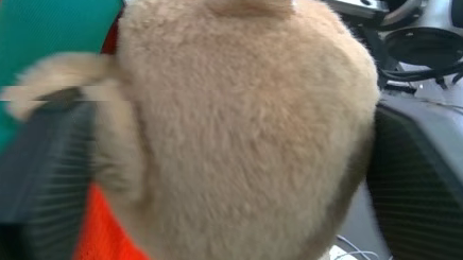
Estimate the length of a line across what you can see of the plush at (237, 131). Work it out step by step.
Real span ≈ 6.7 cm
Edges: (124, 12), (335, 235)
Span in the image = sqrt((335 - 124)^2 + (235 - 12)^2) = 307 px
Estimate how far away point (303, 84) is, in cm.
8.1
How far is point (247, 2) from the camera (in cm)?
8.5
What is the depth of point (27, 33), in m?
0.106
